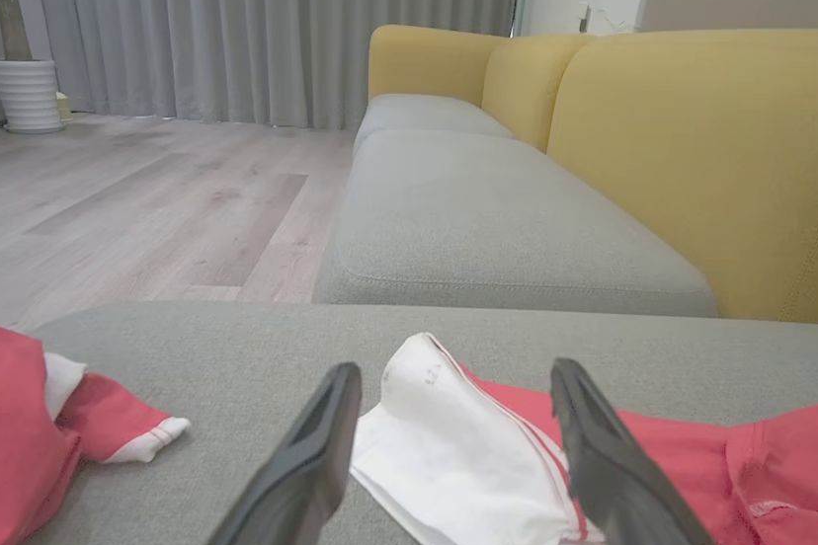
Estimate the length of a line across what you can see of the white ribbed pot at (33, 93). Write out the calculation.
Real span ≈ 27.7 cm
Edge pixels: (0, 98), (55, 90)
Span in pixels = sqrt((55 - 0)^2 + (98 - 90)^2) = 56 px
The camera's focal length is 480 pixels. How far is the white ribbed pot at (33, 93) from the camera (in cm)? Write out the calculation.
Depth = focal length * real span / span in pixels = 480 * 27.7 / 56 = 237.4 cm
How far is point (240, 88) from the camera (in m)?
3.306
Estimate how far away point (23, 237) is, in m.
1.385
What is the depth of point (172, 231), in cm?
153.3
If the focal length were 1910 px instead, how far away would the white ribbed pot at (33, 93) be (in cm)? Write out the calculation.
Depth = focal length * real span / span in pixels = 1910 * 27.7 / 56 = 944.8 cm
